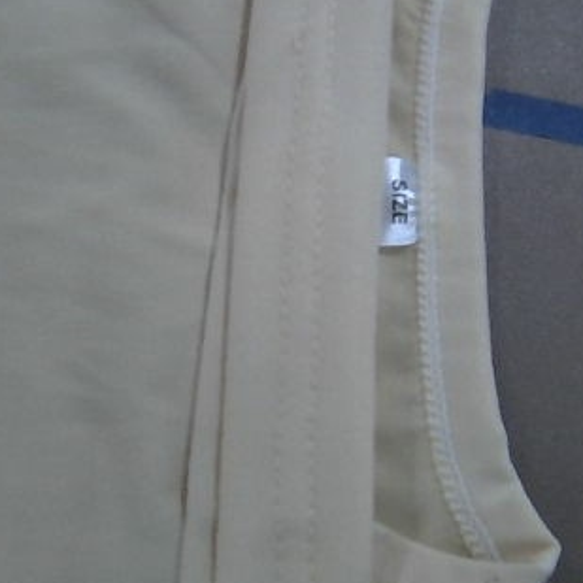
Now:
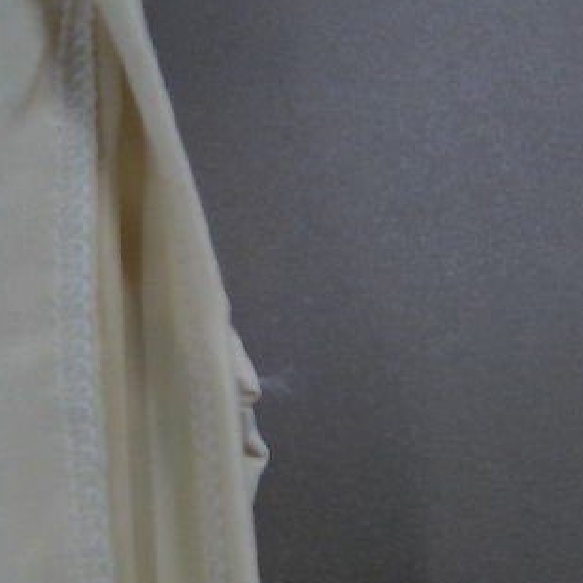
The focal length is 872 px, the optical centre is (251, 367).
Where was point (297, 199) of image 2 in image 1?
out of view
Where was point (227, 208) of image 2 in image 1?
out of view
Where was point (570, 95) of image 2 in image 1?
out of view
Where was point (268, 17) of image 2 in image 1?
out of view
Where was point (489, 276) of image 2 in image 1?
out of view
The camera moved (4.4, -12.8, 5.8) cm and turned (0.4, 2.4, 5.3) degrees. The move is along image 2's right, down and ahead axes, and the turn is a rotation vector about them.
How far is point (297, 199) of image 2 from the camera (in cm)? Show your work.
Match in image 1: out of view, so can't triangulate
Depth ≈ 17.3 cm
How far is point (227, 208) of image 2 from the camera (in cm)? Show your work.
Match in image 1: out of view, so can't triangulate
Depth ≈ 17.1 cm
